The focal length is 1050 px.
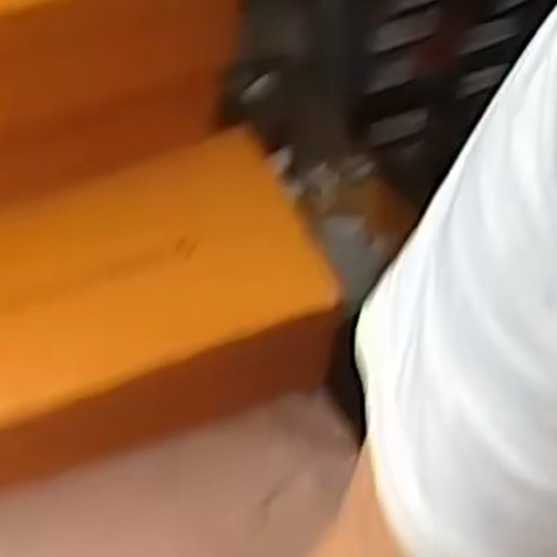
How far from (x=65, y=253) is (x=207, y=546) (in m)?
0.218

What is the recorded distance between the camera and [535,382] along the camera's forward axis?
254 millimetres

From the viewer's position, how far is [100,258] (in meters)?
0.700

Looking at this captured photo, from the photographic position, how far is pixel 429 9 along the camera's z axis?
1.462 m

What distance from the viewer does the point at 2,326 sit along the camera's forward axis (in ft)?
2.178

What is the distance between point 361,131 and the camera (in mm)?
1597

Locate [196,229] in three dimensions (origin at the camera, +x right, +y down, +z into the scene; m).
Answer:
(-0.056, -0.033, 0.719)

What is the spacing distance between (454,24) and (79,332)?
1028 mm

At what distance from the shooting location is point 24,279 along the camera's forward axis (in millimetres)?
685

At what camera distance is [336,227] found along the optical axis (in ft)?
4.093

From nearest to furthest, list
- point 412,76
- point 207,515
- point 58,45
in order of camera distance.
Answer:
1. point 58,45
2. point 207,515
3. point 412,76

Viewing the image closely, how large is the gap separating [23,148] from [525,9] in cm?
112.7

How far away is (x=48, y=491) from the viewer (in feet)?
2.281

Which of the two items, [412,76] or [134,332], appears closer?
[134,332]

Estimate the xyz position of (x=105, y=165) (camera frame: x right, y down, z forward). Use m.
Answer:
(-0.119, -0.077, 0.721)

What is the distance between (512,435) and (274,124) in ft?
4.162

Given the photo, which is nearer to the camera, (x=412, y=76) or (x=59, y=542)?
(x=59, y=542)

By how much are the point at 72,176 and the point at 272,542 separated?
0.281 m

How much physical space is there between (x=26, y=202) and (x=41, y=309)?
8.0 cm

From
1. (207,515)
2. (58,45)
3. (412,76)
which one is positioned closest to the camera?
(58,45)

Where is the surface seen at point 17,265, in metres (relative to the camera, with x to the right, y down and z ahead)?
(-0.172, -0.008, 0.689)

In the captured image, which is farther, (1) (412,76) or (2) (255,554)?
(1) (412,76)

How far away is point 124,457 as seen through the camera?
2.363 feet
